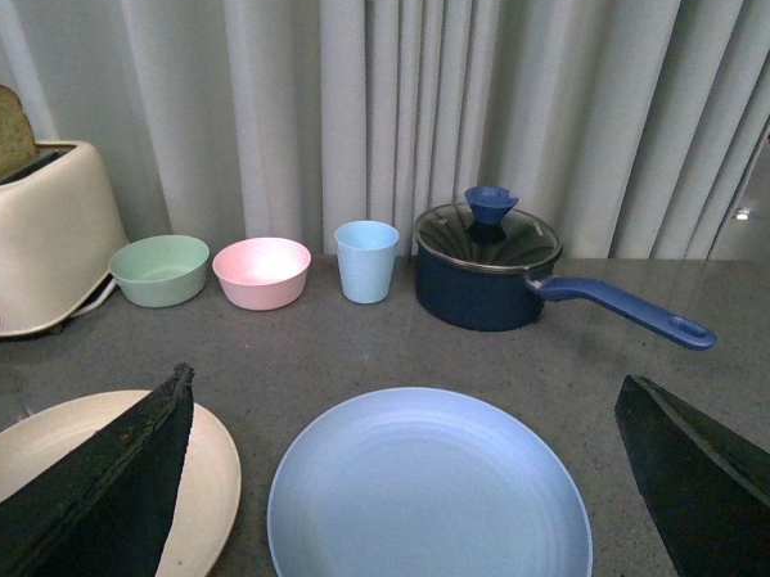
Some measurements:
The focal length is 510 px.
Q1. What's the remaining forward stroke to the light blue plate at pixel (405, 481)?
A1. about 0.187 m

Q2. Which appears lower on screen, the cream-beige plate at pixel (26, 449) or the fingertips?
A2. the cream-beige plate at pixel (26, 449)

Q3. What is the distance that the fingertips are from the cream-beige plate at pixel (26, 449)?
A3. about 0.420 m

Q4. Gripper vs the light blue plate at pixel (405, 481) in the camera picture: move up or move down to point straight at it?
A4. down

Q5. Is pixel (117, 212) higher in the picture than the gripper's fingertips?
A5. yes

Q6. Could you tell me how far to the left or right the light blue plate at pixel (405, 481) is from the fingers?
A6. right 0.028 m

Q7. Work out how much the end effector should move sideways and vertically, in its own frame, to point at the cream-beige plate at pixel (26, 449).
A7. left 0.271 m / down 0.250 m

